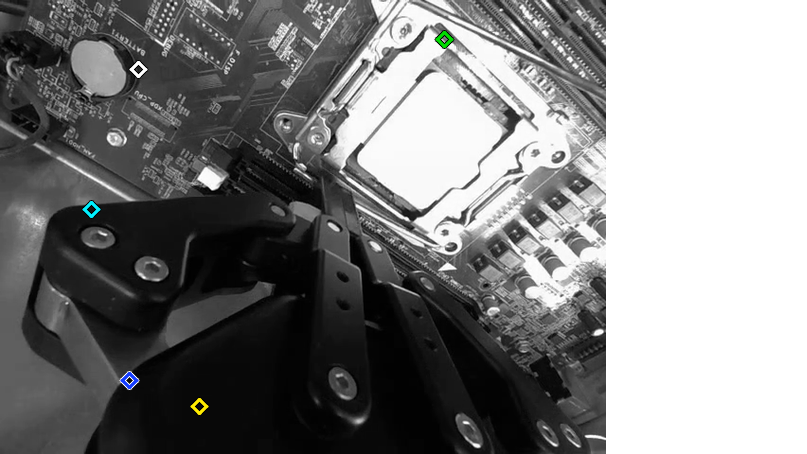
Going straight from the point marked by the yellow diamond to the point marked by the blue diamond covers 1 cm.
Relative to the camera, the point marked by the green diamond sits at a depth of 13 cm.
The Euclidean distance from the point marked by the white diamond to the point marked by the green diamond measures 11 cm.
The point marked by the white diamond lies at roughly 14 cm from the camera.
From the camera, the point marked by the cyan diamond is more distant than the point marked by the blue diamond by 2 cm.
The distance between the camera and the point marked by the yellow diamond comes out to 6 cm.
